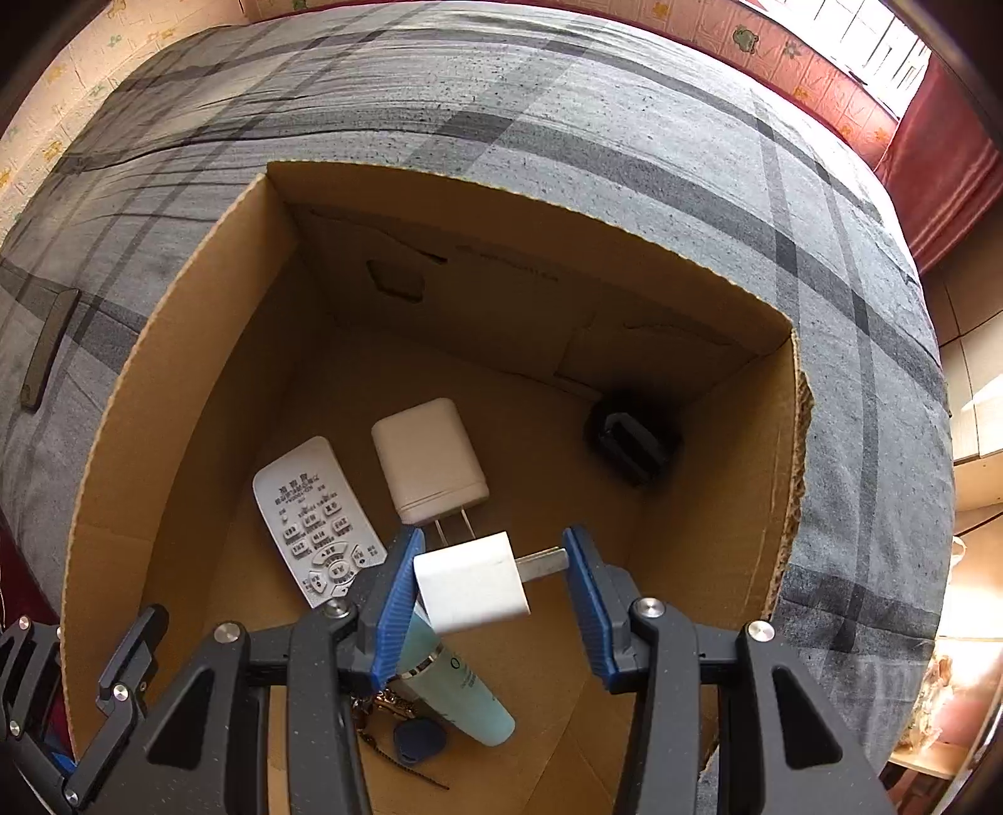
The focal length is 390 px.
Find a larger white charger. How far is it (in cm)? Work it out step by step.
Location: (430, 464)
Edge pixels: (408, 409), (448, 514)
Size in pixels = sqrt((448 - 408)^2 + (514 - 409)^2) = 112 px
Actual size ≈ 5.1 cm
Distance = focal length * actual size / size in pixels = 390 * 5.1 / 112 = 17.8 cm
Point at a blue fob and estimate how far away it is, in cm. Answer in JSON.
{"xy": [417, 740], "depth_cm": 15.0}
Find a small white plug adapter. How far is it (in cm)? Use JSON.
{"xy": [471, 590], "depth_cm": 9.6}
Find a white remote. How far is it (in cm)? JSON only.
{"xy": [314, 521], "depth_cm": 15.8}
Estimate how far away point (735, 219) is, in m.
0.254
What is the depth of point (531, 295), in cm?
14.5
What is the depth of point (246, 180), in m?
0.252
